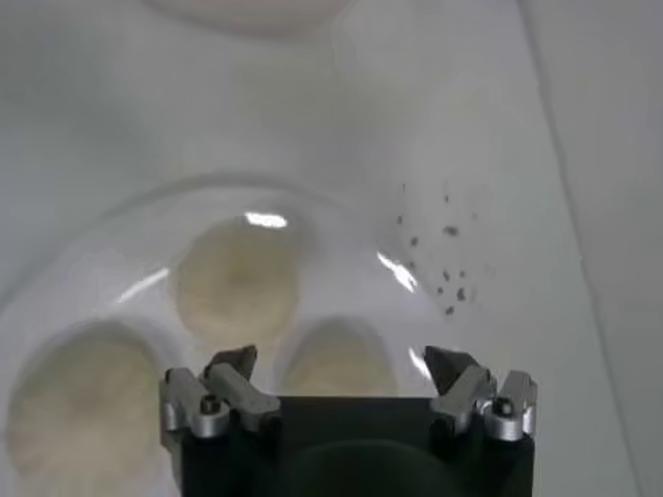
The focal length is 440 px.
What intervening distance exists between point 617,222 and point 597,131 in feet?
0.291

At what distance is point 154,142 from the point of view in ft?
1.007

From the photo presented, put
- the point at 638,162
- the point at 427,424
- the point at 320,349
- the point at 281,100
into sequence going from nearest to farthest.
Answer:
the point at 427,424, the point at 320,349, the point at 281,100, the point at 638,162

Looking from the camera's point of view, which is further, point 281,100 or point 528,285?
point 528,285

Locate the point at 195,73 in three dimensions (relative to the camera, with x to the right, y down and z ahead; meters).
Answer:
(-0.102, -0.130, 0.326)

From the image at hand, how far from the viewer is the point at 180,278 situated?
0.952 ft

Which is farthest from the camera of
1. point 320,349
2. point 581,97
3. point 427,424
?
point 581,97

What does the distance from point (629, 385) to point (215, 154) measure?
39.4cm

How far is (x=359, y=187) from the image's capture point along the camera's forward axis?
353 millimetres

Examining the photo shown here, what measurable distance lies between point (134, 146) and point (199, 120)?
49 millimetres

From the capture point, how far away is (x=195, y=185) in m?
0.296

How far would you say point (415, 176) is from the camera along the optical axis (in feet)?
1.223

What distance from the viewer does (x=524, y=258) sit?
0.395 m

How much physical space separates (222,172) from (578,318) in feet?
1.099

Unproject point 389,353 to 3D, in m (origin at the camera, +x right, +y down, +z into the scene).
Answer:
(0.043, 0.078, 0.331)

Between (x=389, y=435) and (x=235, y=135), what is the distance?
0.824 feet

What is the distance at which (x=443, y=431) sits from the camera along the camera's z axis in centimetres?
14.7

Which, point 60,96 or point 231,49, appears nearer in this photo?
point 60,96

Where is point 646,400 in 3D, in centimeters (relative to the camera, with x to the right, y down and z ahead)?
(26.2, 12.6, 37.1)

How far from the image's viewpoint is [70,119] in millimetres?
292

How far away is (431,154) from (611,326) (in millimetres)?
224

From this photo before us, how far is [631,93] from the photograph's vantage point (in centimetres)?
39.3

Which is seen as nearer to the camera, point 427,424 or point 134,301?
point 427,424
